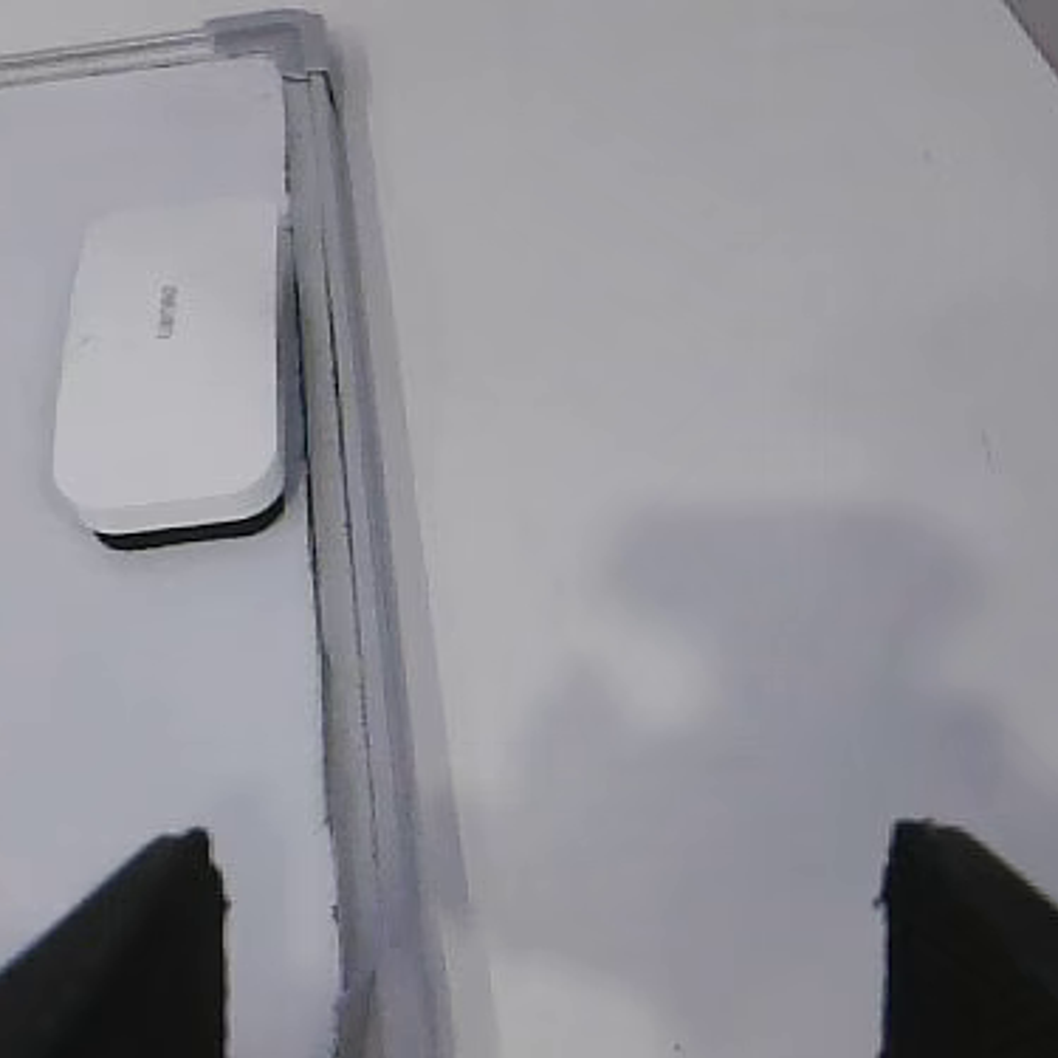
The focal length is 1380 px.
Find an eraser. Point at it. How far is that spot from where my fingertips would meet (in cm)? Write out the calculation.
Where the fingertips would meet: at (546, 916), depth: about 12.1 cm
Eraser: at (173, 376), depth: about 39.4 cm
Ahead = object depth - fingertip depth = 39.4 - 12.1 = 27.3 cm
Right of the fingertips: about -10.9 cm
Down from the fingertips: about -9.6 cm
Total distance = sqrt(ahead^2 + right^2 + down^2) = sqrt(27.3^2 + (-10.9)^2 + (-9.6)^2) = 30.9 cm
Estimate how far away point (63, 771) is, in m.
0.346
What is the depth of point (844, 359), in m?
0.429
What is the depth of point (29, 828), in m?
0.337
